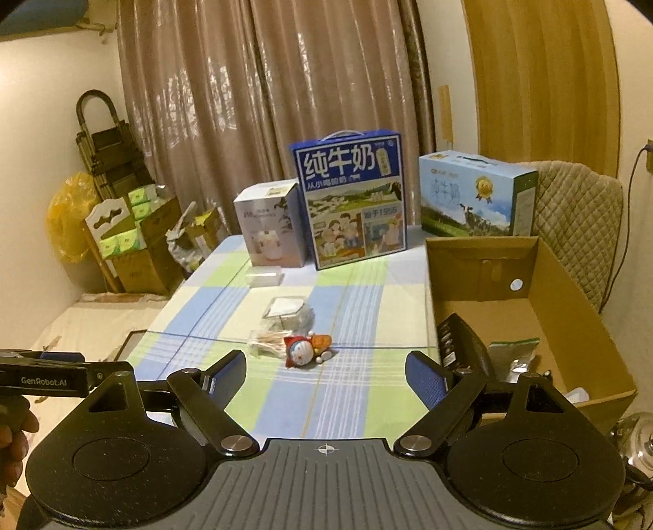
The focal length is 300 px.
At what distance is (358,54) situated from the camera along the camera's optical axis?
3.912 feet

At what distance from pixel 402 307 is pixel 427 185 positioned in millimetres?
338

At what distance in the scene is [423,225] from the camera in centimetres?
76.6

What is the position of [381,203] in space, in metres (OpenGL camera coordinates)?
(0.119, 0.165, -0.628)

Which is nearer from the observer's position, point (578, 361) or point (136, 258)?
point (578, 361)

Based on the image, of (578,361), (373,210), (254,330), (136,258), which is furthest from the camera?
(136,258)

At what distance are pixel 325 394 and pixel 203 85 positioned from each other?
1772 mm

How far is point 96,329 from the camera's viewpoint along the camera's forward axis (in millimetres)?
1090

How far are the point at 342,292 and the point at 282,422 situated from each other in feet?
0.972

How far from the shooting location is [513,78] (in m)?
0.526

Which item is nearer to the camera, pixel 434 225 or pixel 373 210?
pixel 373 210

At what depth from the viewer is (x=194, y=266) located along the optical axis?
124.4 centimetres

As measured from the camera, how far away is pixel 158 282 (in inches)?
48.93

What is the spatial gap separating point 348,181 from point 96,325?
1.288 metres

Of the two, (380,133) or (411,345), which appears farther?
(380,133)

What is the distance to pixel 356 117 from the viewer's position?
1.388m

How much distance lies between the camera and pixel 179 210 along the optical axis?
1.435 meters

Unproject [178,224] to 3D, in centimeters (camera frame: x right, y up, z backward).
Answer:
(-66.5, 26.1, -125.8)

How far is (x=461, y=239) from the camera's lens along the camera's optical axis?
0.452 m

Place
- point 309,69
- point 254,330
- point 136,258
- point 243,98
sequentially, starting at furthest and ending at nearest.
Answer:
point 243,98 > point 309,69 > point 136,258 > point 254,330

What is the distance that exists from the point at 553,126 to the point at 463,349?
0.703 meters

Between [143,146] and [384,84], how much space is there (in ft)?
5.222

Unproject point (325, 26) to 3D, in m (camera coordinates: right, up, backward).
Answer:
(-0.003, 1.294, -1.153)
